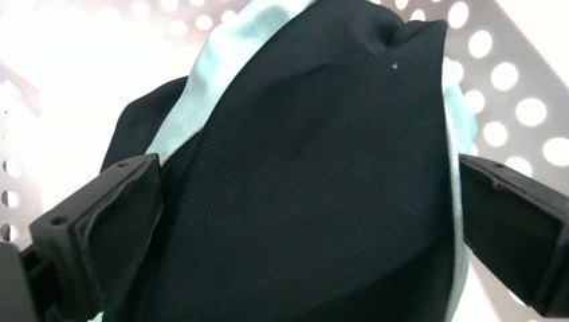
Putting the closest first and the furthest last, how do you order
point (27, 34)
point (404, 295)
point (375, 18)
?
point (404, 295) → point (375, 18) → point (27, 34)

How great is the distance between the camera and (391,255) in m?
0.082

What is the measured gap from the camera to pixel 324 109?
93mm

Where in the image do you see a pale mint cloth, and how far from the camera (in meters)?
[222,55], 0.105 meters

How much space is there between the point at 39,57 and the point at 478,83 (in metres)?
0.211

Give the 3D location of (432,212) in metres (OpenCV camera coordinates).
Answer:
(0.044, 0.015, 0.086)

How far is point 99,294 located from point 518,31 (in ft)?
0.449

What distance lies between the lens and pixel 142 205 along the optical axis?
8.1cm

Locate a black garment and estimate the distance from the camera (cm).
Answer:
[302,201], 8.8 cm

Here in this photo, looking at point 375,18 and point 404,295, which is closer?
point 404,295

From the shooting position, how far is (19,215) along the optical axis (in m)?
0.122

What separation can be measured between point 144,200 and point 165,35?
0.124 m

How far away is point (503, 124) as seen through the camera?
0.104 meters

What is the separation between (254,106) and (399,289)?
6.8cm

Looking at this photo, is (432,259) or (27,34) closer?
(432,259)

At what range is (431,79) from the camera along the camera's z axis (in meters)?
0.096

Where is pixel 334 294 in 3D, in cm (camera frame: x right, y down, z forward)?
(1.4, 3.7, 8.0)

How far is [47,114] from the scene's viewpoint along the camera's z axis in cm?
16.2

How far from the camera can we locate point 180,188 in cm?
8.8
